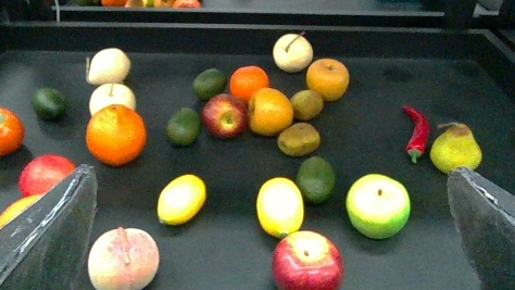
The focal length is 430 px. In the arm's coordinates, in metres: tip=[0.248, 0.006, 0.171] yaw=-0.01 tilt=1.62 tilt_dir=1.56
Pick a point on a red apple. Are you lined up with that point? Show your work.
Red apple: at (308, 268)
Where the gripper would land if lowered straight down: below the image
Error right in the image ≈ 0.065 m
Error up in the image ≈ 0.259 m
Image right, in the arm's axes = (cos(yaw), sin(yaw)) = (cos(-0.01), sin(-0.01)) = (1.000, -0.010)
Image up, in the arm's axes = (-sin(yaw), cos(yaw)) = (0.010, 1.000)
Move = error right × image right + error up × image up = 0.065 × (1.000, -0.010) + 0.259 × (0.010, 1.000) = (0.068, 0.258) m
Target = tip + move = (0.248, 0.006) + (0.068, 0.258) = (0.316, 0.264) m
Length of the move = √(0.068² + 0.258²) = 0.267 m
Lined up (within 0.02 m)? 0.267 ≥ 0.02, so no
